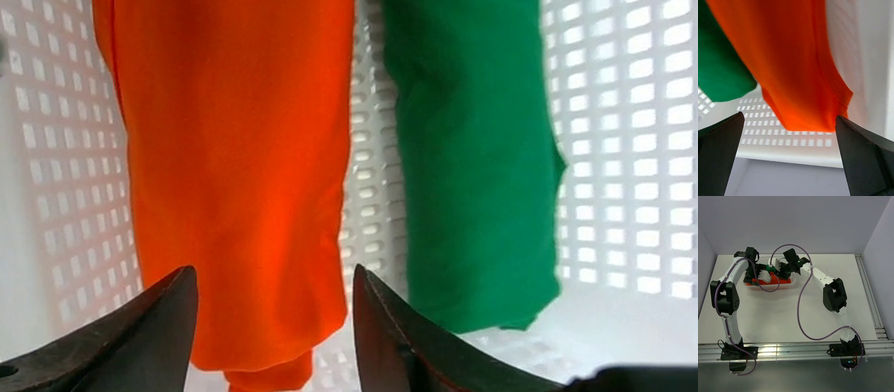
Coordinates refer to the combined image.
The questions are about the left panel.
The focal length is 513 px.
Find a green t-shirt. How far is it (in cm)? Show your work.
Location: (465, 101)
Opposite edges: (396, 121), (549, 109)
Size in the image = √((549 − 396)² + (121 − 109)²) = 153 px
True size ≈ 5.2 cm
Depth = focal length × true size / size in the image = 513 × 5.2 / 153 = 17.4 cm
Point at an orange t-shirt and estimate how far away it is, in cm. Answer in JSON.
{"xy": [222, 101], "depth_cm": 16.4}
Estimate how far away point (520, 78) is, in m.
0.167
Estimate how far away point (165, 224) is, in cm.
17.4
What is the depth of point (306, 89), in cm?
17.0
